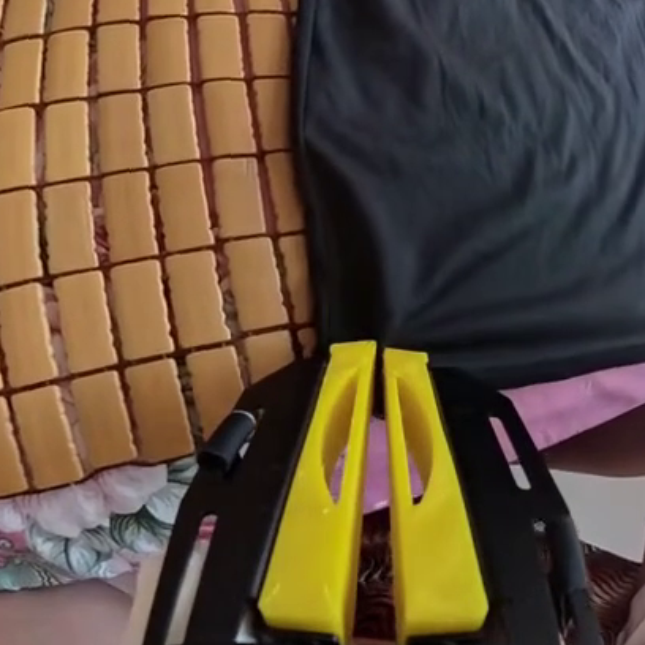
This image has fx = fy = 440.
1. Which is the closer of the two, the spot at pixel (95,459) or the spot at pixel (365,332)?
spot at pixel (95,459)
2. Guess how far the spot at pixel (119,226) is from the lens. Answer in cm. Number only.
20.4
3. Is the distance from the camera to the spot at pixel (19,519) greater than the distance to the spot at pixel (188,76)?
no
